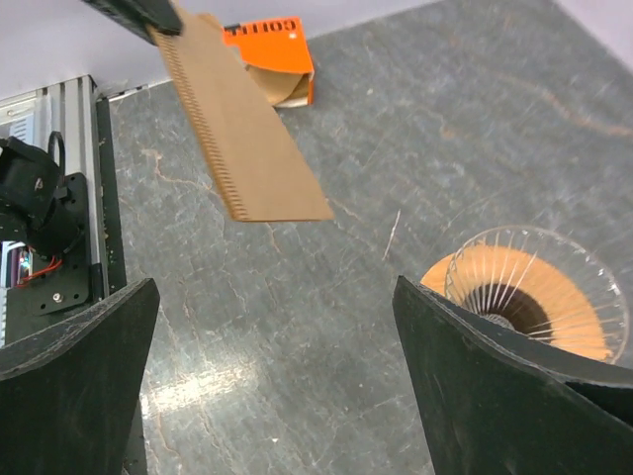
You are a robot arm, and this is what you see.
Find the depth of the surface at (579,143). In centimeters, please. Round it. Approximately 55cm.
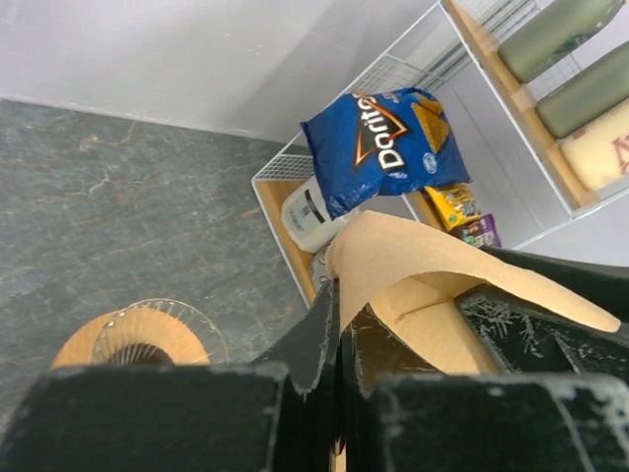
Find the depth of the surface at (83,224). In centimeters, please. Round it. Approximately 52cm.
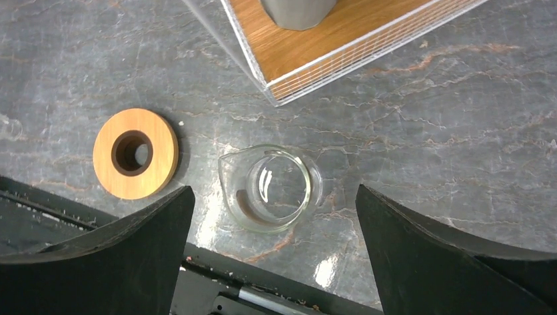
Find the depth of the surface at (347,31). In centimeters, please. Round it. Approximately 35cm.
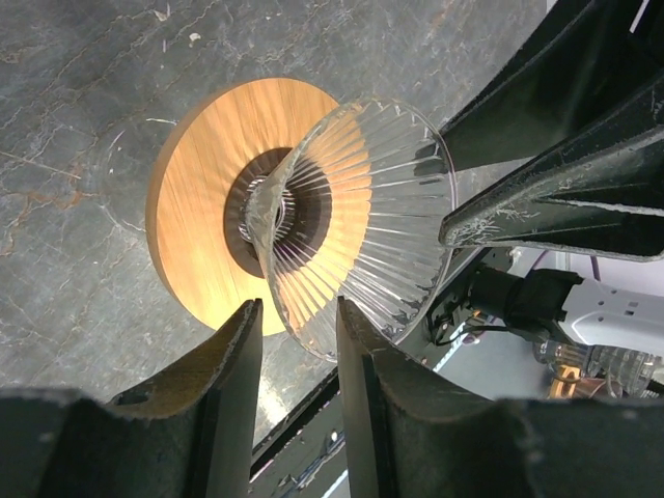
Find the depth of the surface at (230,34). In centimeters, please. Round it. Approximately 32cm.
